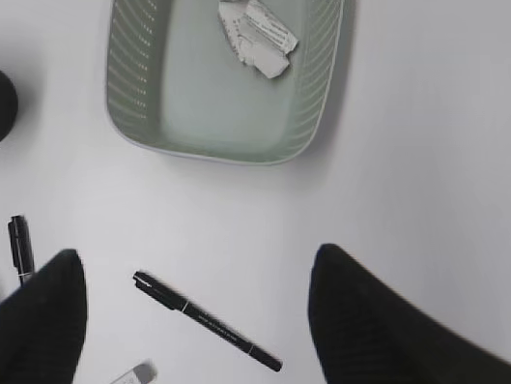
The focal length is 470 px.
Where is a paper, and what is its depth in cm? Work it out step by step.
Location: (263, 43)
Opposite edges: (231, 45), (269, 11)
Size in pixels = sqrt((269 - 231)^2 + (45 - 11)^2) = 51 px
True size: about 4.2 cm
Distance = focal length * true size / size in pixels = 470 * 4.2 / 51 = 38.7 cm
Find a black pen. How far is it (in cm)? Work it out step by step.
Location: (147, 282)
Opposite edges: (134, 275), (278, 370)
Size in pixels = sqrt((278 - 134)^2 + (370 - 275)^2) = 173 px
True size: about 13.9 cm
Distance = focal length * true size / size in pixels = 470 * 13.9 / 173 = 37.8 cm
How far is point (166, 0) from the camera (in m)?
0.404
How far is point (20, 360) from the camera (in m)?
0.081
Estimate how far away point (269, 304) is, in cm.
38.9
